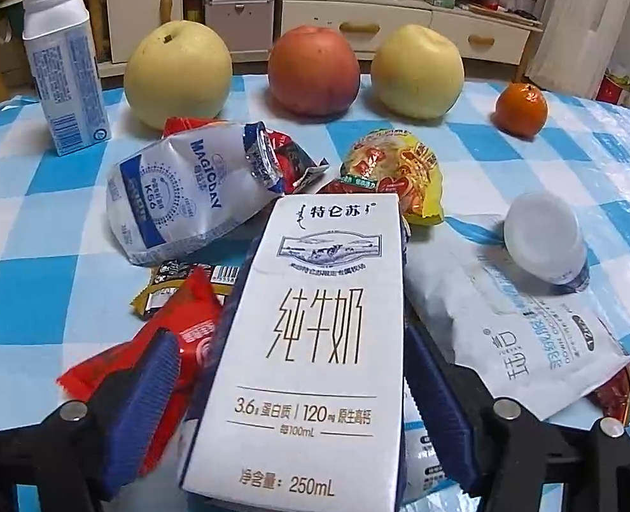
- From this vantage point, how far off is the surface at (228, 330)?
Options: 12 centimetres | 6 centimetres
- 12 centimetres
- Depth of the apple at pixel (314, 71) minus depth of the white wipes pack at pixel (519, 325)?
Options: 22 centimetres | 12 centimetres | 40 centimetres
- 12 centimetres
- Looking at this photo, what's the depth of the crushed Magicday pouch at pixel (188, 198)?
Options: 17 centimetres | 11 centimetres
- 17 centimetres
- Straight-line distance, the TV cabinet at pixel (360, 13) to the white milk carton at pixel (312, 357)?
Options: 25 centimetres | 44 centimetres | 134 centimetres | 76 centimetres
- 134 centimetres
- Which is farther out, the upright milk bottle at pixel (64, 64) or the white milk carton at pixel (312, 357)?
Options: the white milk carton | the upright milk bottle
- the upright milk bottle
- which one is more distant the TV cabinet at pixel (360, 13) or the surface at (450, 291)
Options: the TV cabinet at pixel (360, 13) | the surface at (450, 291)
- the TV cabinet at pixel (360, 13)
